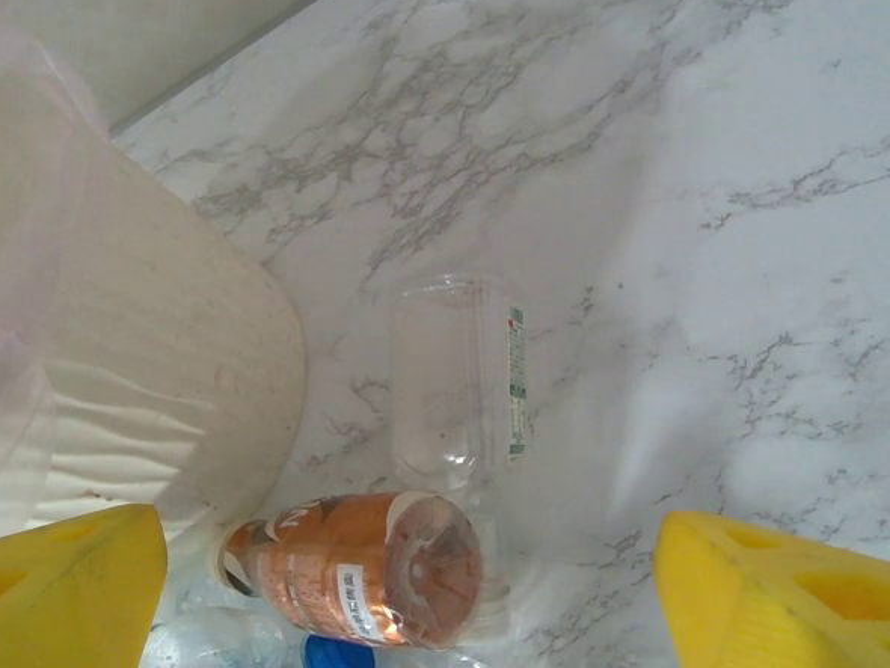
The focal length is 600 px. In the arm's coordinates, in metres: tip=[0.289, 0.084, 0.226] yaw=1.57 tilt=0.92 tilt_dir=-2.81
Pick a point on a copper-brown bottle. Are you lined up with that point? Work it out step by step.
Copper-brown bottle: pixel (362, 569)
Going straight down, the gripper lands at: (598, 562)
Error right in the picture ≈ -0.066 m
Error up in the picture ≈ -0.004 m
Picture right, in the arm's axes = (cos(yaw), sin(yaw)) = (cos(1.57), sin(1.57)) = (0.001, 1.000)
Picture up, in the arm's axes = (-sin(yaw), cos(yaw)) = (-1.000, 0.001)
Move = error right × picture right + error up × picture up = -0.066 × (0.001, 1.000) + (-0.004) × (-1.000, 0.001) = (0.004, -0.066) m
Target = tip + move = (0.289, 0.084) + (0.004, -0.066) = (0.293, 0.018) m
Distance to move = √(0.004² + (-0.066)²) = 0.066 m
Lined up (within 0.02 m)? 0.066 ≥ 0.02, so no
